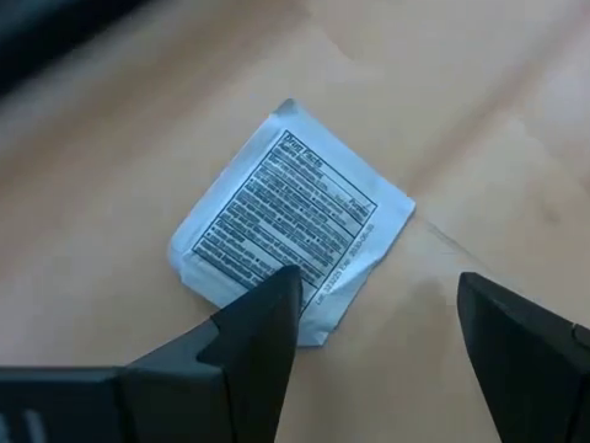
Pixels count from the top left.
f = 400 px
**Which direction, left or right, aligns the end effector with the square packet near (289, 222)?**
Compared with the jaws, the square packet near (289, 222) is off to the left.

